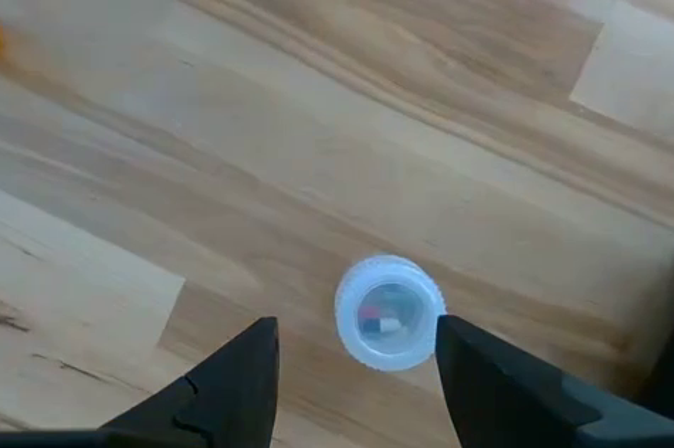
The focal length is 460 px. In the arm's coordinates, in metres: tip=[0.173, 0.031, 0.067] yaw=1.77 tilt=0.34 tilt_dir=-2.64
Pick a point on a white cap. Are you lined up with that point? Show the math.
White cap: pixel (388, 312)
Where the gripper would land: (369, 296)
Gap right in the picture ≈ 0.008 m
Gap up in the picture ≈ -0.006 m
Picture right, in the arm's axes = (cos(yaw), sin(yaw)) = (cos(1.77), sin(1.77)) = (-0.198, 0.980)
Picture up, in the arm's axes = (-sin(yaw), cos(yaw)) = (-0.980, -0.198)
Move = gap right × picture right + gap up × picture up = 0.008 × (-0.198, 0.980) + (-0.006) × (-0.980, -0.198) = (0.004, 0.009) m
Target = tip + move = (0.173, 0.031) + (0.004, 0.009) = (0.177, 0.040) m
Length of the move = √(0.004² + 0.009²) = 0.010 m
Lined up (within 0.02 m)? 0.010 < 0.02, so yes
